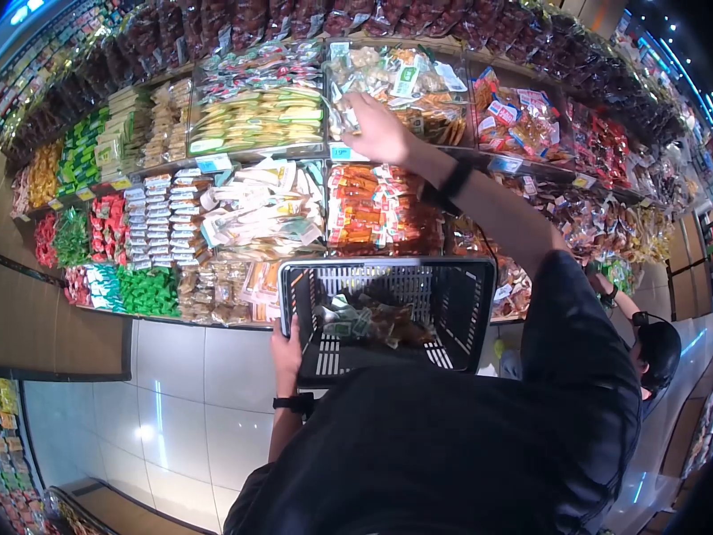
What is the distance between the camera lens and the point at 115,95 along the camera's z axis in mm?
410

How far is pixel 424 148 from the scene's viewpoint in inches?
13.09

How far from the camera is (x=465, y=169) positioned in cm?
69.4

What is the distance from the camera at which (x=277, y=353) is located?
0.57 m

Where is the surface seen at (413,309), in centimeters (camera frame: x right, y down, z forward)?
(18.1, 13.2, 85.3)

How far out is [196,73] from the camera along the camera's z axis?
42.1cm

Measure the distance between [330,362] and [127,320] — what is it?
5.142 ft

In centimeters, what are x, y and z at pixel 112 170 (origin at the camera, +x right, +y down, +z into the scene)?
(-58.0, -23.8, 43.0)

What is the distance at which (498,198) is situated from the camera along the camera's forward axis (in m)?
0.32

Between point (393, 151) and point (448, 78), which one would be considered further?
point (448, 78)

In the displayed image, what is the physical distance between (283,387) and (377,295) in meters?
0.41

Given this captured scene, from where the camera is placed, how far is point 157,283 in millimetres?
778

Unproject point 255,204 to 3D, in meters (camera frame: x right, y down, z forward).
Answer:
(-0.238, -0.151, 0.609)

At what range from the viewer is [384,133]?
1.114 feet

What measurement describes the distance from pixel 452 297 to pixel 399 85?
59.0 centimetres

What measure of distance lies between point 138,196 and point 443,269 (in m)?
0.93

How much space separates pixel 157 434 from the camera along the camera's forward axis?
3.21 metres

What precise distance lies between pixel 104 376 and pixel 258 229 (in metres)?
1.81

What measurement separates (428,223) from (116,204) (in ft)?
3.20
